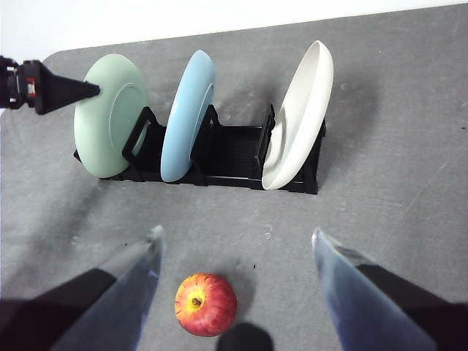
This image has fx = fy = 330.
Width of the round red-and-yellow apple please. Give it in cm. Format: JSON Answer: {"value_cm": 7.1}
